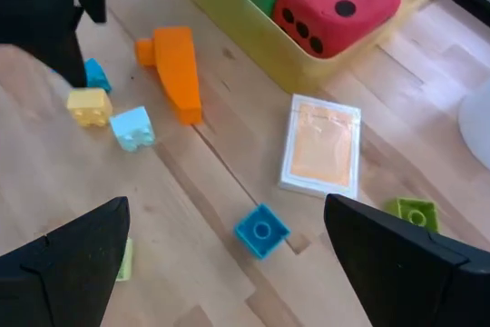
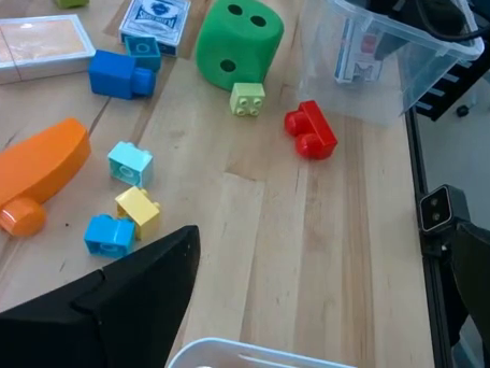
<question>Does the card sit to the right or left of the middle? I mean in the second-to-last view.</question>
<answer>Right</answer>
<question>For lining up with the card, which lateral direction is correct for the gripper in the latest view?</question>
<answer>Left</answer>
